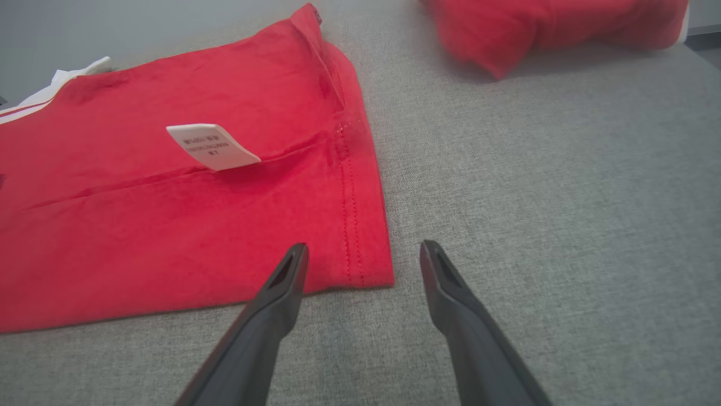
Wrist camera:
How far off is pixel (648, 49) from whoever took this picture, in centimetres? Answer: approx. 16.4 cm
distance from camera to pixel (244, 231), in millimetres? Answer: approx. 140 mm
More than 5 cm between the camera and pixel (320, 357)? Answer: yes
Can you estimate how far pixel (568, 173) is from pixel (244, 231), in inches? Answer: approx. 6.3 in
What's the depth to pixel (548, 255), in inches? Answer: approx. 4.5 in
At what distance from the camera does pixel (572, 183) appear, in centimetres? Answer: approx. 12.7 cm
